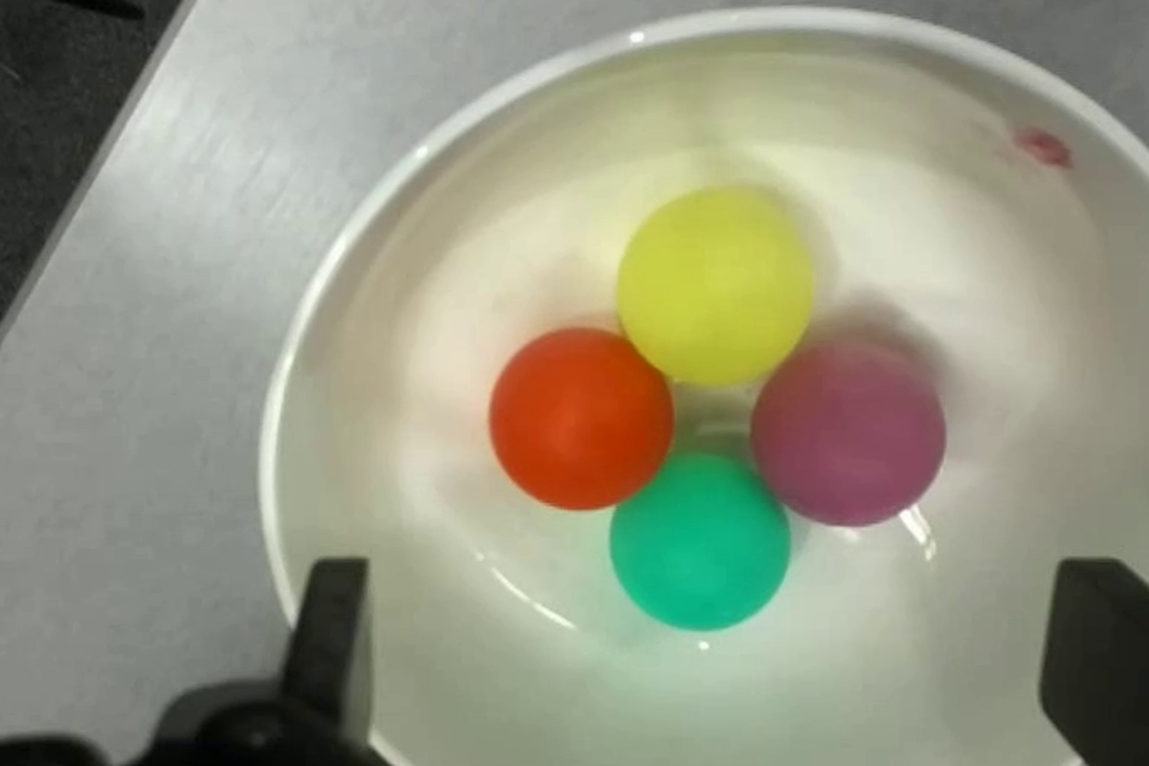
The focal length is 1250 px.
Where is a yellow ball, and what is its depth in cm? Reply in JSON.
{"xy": [715, 286], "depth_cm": 24.3}
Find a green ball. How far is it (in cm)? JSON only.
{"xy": [701, 542], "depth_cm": 26.6}
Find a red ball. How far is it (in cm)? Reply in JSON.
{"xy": [583, 421], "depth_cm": 25.8}
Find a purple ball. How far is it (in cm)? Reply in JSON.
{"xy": [848, 433], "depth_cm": 25.5}
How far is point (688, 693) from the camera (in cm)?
29.5
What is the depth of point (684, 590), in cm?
26.9
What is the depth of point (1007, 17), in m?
0.26
